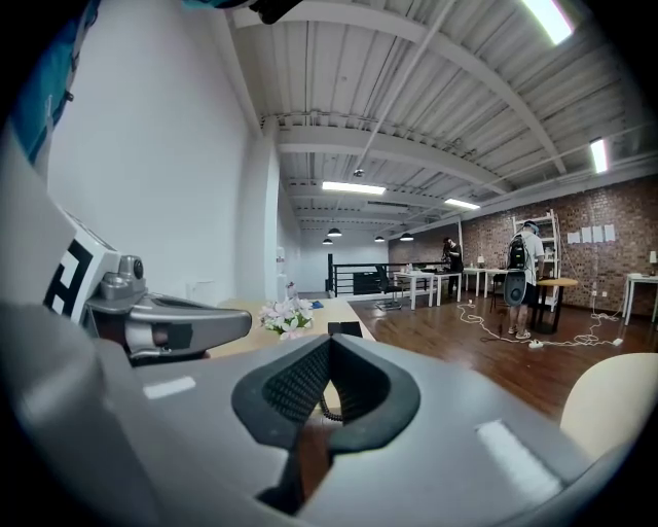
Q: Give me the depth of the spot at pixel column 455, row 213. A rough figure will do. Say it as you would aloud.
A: Four hundred eight centimetres.
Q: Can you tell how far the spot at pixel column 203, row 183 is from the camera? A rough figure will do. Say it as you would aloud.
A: Eighty-three centimetres.
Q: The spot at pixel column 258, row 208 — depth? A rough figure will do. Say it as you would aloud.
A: One hundred forty-six centimetres.
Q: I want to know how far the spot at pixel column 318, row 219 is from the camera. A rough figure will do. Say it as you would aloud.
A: Four hundred seventy-eight centimetres.
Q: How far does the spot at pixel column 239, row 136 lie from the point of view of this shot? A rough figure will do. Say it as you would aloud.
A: One hundred sixteen centimetres.
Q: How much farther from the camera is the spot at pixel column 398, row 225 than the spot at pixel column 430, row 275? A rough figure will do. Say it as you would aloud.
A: Two hundred twenty-two centimetres.
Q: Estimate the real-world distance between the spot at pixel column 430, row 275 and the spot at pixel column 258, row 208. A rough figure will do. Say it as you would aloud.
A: Three hundred twenty-eight centimetres.
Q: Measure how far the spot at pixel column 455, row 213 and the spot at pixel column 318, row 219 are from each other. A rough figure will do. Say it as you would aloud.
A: Four hundred forty-six centimetres.
